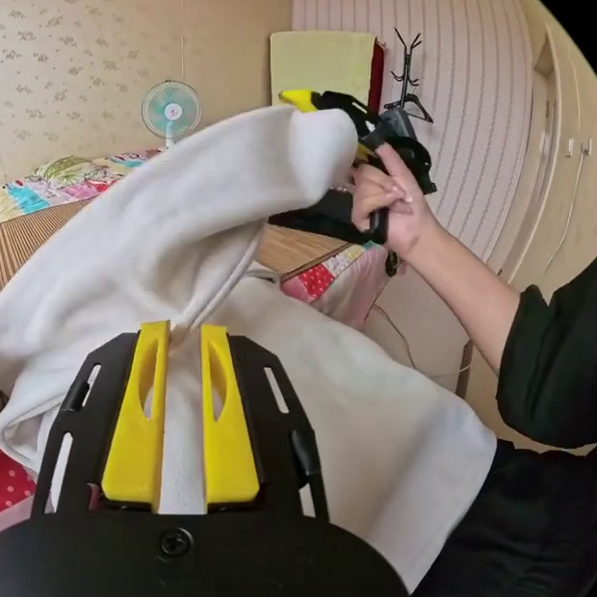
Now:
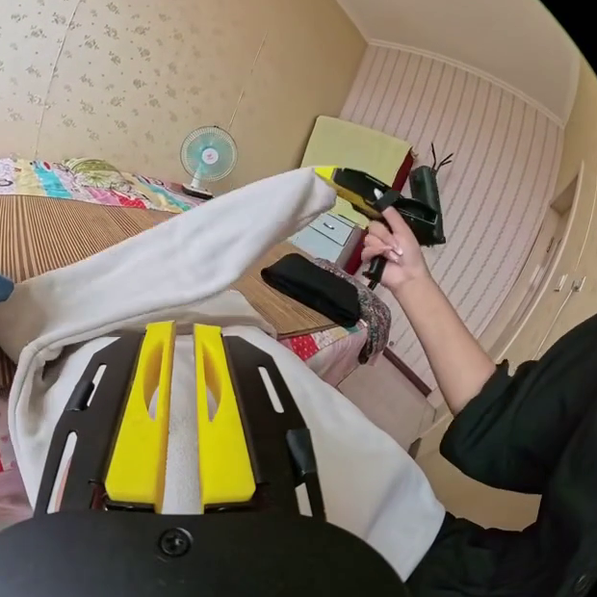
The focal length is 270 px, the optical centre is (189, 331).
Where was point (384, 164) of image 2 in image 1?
[354, 63]
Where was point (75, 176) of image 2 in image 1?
[49, 182]
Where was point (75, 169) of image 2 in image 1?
[47, 176]
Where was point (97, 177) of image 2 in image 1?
[70, 175]
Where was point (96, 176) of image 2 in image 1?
[68, 174]
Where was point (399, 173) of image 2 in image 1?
[372, 68]
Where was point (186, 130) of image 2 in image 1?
[141, 95]
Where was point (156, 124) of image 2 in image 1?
[109, 102]
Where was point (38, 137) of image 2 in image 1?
[0, 160]
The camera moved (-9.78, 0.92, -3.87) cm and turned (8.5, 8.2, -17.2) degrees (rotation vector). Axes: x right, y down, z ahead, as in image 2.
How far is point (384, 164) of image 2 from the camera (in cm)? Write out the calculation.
Same point in image 1: (354, 63)
Lens distortion: too large to triangulate
Depth ≈ 257.0 cm
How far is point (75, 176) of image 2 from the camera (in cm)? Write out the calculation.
Same point in image 1: (49, 182)
Lens distortion: too large to triangulate
Depth ≈ 189.9 cm
